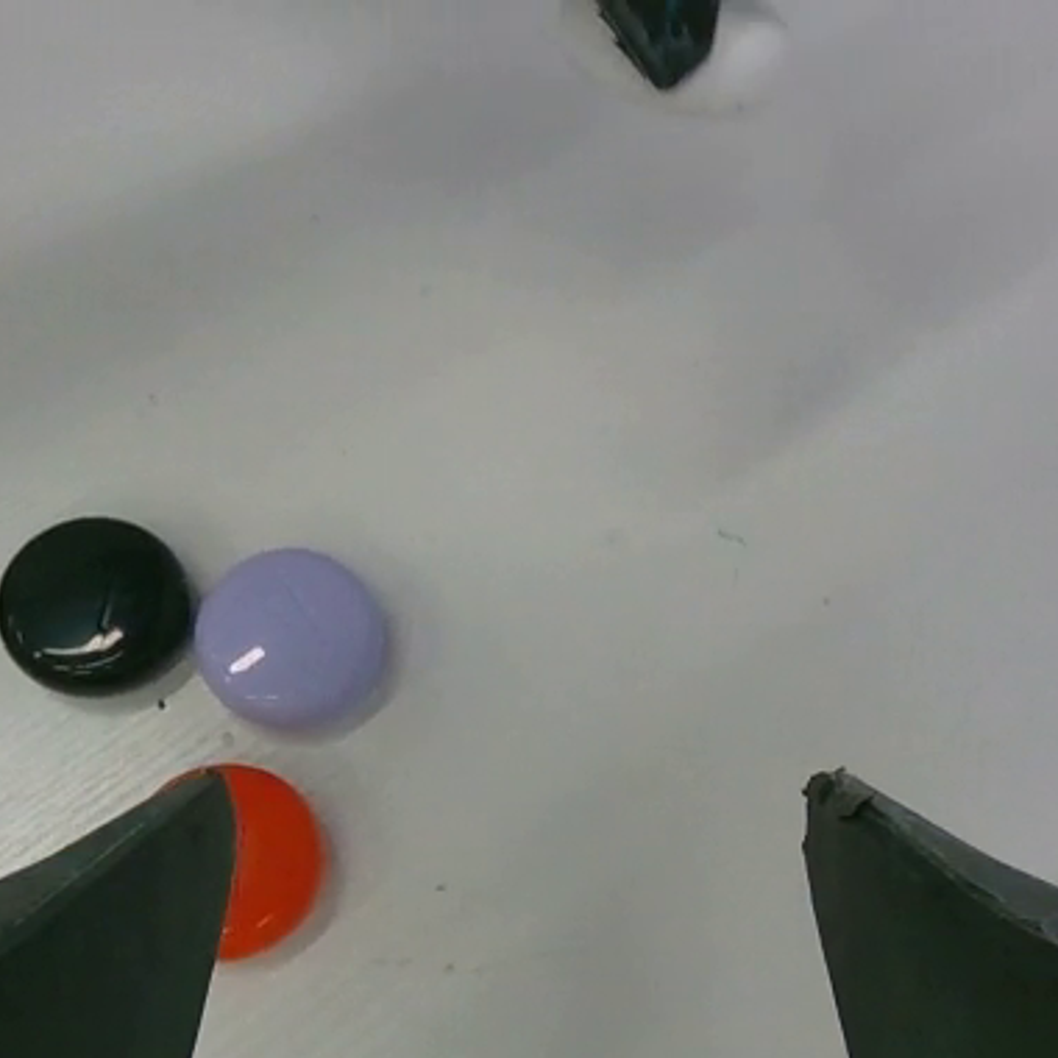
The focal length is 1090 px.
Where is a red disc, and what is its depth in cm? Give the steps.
Position in the image: (268, 861)
Endpoints: (268, 773), (275, 945)
Size in pixels = sqrt((275 - 268)^2 + (945 - 773)^2) = 172 px
True size ≈ 4.2 cm
Distance = focal length * true size / size in pixels = 1090 * 4.2 / 172 = 26.6 cm
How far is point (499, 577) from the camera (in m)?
0.316
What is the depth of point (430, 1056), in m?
0.275
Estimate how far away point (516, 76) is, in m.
0.372
